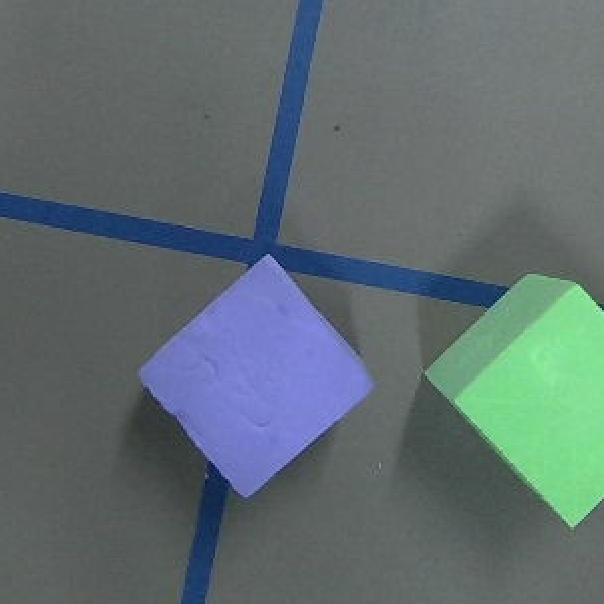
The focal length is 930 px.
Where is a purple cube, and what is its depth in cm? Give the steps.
Pixel: (256, 377)
Edge pixels: (190, 434), (324, 318)
Size in the image = sqrt((324 - 190)**2 + (434 - 318)**2) = 177 px
Actual size ~ 6.1 cm
Distance = focal length * actual size / size in the image = 930 * 6.1 / 177 = 32.1 cm
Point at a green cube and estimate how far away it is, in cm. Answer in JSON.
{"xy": [556, 387], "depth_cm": 32.1}
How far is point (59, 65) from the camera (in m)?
0.387
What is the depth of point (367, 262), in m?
0.383
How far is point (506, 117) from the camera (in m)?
0.387
